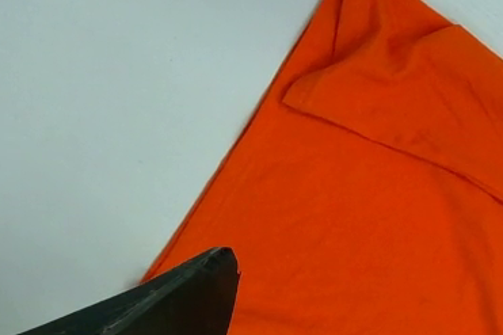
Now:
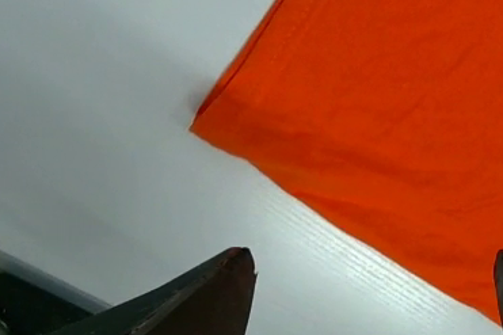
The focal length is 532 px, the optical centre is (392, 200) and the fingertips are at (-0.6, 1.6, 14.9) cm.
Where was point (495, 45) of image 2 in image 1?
[347, 223]
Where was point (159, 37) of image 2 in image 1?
[105, 242]
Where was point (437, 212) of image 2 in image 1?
out of view
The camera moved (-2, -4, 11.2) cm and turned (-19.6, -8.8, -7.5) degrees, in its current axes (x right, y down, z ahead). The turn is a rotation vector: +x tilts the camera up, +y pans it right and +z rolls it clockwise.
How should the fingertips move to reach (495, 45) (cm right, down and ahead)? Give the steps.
Same point in image 1: (347, 223)
Lens distortion: small
Corrected for the turn = (347, 223) rotated by (19.6, 8.8, 7.5) degrees = (439, 35)
Shift in x = 439 - 495 = -56 px
Pixels from centre = 439 - 392 = 47 px
Depth = (focal length * move right - pixels from centre * move ahead) / shift = (532 * (-2) - 47 * 11.2) / (-56) = (-1064 - 526.4) / (-56) = -1590.4 / (-56) = 28.4 cm
Right of the camera = (x - centre x) * depth / focal length = (495 - 392) * 28.4 / 532 = 5.5 cm
Down from the camera = (y - centre y) * depth / focal length = (45 - 200) * 28.4 / 532 = -8.3 cm
Offset = (right, down, depth) - fingertips = (5.5, -8.3, 28.4) - (-0.6, 1.6, 14.9) = (6.1, -9.9, 13.5) cm
Is that point where the fingertips would close? no
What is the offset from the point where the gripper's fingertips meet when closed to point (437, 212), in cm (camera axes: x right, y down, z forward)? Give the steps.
Same point in image 1: out of view, so can't triangulate
Depth by eye ≈ 31.0 cm
Right of the camera = (x - centre x) * depth / focal length = (437 - 392) * 31.0 / 532 = 2.6 cm
Down from the camera = (y - centre y) * depth / focal length = (212 - 200) * 31.0 / 532 = 0.7 cm
Offset = (right, down, depth) - fingertips = (2.6, 0.7, 31.0) - (-0.6, 1.6, 14.9) = (3.2, -0.9, 16.1) cm
Is that point where the fingertips would close? no
